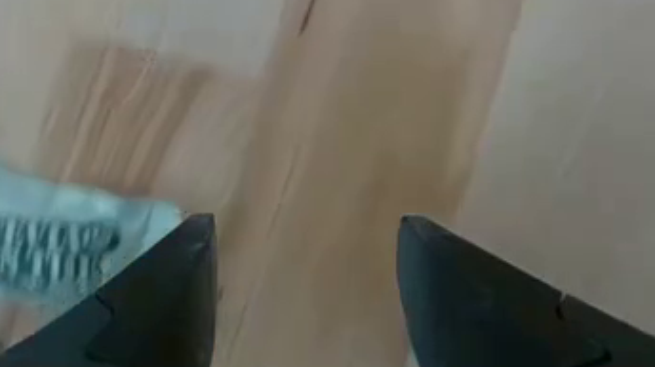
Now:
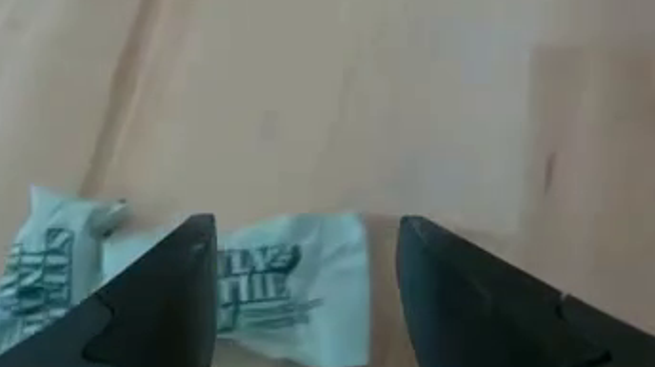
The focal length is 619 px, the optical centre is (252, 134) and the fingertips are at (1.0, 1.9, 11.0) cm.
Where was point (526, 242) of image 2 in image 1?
[268, 87]
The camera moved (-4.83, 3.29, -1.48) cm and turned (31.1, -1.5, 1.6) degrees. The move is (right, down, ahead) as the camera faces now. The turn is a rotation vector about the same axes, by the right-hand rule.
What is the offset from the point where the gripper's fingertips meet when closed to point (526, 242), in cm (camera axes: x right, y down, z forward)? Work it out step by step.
Same point in image 1: (268, 87)
Lens distortion: small
Corrected for the turn = (268, 87) rotated by (-31.1, 1.5, -1.6) degrees = (291, 445)
Shift in x = 291 - 526 = -235 px
Pixels from centre = 291 - 252 = 39 px
Depth = (focal length * move right - pixels from centre * move ahead) / shift = (619 * (-4.83) - 39 * (-1.48)) / (-235) = (-2989.77 - (-57.72)) / (-235) = -2932.05 / (-235) = 12.5 cm
Right of the camera = (x - centre x) * depth / focal length = (526 - 252) * 12.5 / 619 = 5.5 cm
Down from the camera = (y - centre y) * depth / focal length = (242 - 134) * 12.5 / 619 = 2.2 cm
Offset = (right, down, depth) - fingertips = (5.5, 2.2, 12.5) - (1.0, 1.9, 11.0) = (4.5, 0.3, 1.5) cm
Would closing now pinch that exact spot? maybe
